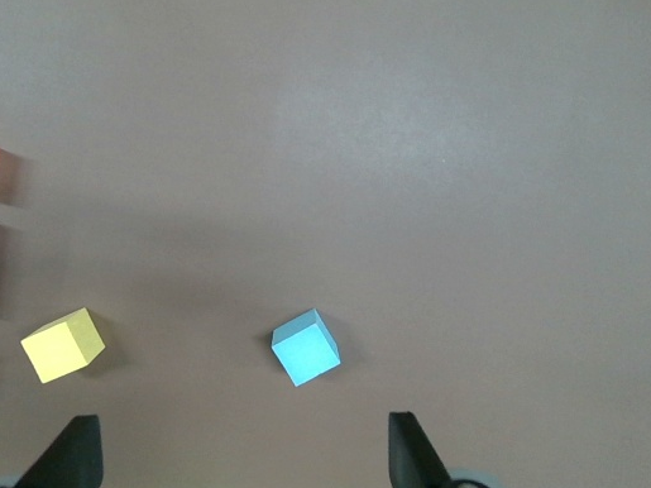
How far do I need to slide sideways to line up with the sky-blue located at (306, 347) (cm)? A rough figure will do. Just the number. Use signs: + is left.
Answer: -5
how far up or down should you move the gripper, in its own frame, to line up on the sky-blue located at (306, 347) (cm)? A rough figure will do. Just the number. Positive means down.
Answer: 11
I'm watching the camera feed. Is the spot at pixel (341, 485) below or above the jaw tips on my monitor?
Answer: below
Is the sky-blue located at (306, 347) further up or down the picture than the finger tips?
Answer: up
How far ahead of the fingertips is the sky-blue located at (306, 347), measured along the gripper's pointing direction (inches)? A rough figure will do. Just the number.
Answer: 16
